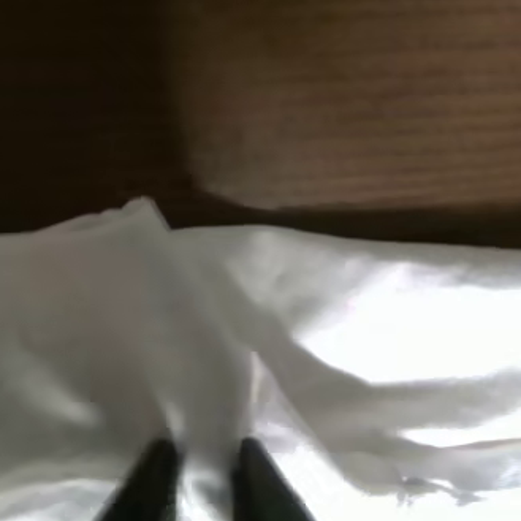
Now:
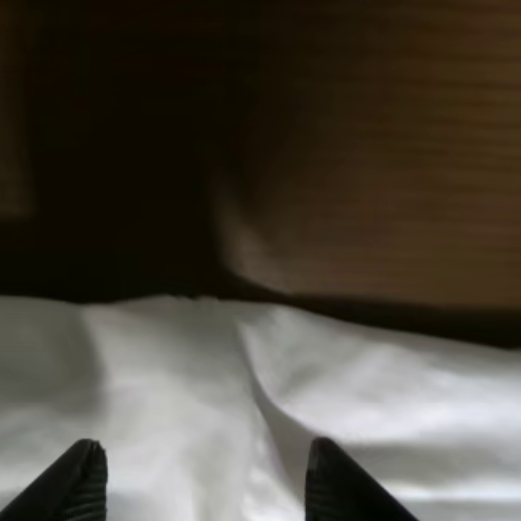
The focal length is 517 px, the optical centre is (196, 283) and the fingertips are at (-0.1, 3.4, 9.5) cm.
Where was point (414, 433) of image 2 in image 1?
[440, 367]
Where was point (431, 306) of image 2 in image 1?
[455, 208]
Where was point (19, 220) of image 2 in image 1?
out of view
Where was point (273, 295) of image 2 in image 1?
[252, 214]
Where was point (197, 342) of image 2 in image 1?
[146, 283]
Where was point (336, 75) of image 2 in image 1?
out of view
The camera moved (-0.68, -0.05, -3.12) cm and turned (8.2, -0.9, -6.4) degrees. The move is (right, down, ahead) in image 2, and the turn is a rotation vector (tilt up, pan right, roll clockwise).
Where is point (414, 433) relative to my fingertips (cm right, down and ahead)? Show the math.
Same point in image 1: (440, 367)
Lens distortion: small
With the camera's turn undone = (440, 367) rotated by (-8.2, 0.9, 6.4) degrees = (444, 475)
Shift in y = 475 - 433 = 42 px
Pixels from centre = 475 - 283 = 192 px
Depth = (focal length * move down - pixels from centre * move ahead) / shift = (517 * (-0.05) - 192 * (-3.12)) / 42 = (-25.85 - (-599.04)) / 42 = 573.19 / 42 = 13.6 cm
Right of the camera = (x - centre x) * depth / focal length = (414 - 196) * 13.6 / 517 = 5.7 cm
Down from the camera = (y - centre y) * depth / focal length = (433 - 283) * 13.6 / 517 = 3.9 cm
From the fingertips = (right, down, depth) - fingertips = (5.7, 3.9, 13.6) - (-0.1, 3.4, 9.5) = (5.8, 0.5, 4.1) cm
Would closing now pinch that exact spot? no
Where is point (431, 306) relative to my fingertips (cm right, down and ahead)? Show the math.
Same point in image 1: (455, 208)
Lens distortion: small
With the camera's turn undone = (455, 208) rotated by (-8.2, 0.9, 6.4) degrees = (466, 312)
Shift in x = 466 - 431 = 35 px
Pixels from centre = 466 - 196 = 270 px
Depth = (focal length * move right - pixels from centre * move ahead) / shift = (517 * (-0.68) - 270 * (-3.12)) / 35 = (-351.56 - (-842.4)) / 35 = 490.84 / 35 = 14.0 cm
Right of the camera = (x - centre x) * depth / focal length = (431 - 196) * 14.0 / 517 = 6.4 cm
Down from the camera = (y - centre y) * depth / focal length = (306 - 283) * 14.0 / 517 = 0.6 cm
From the fingertips = (right, down, depth) - fingertips = (6.4, 0.6, 14.0) - (-0.1, 3.4, 9.5) = (6.5, -2.8, 4.5) cm
Would closing now pinch that exact spot? no
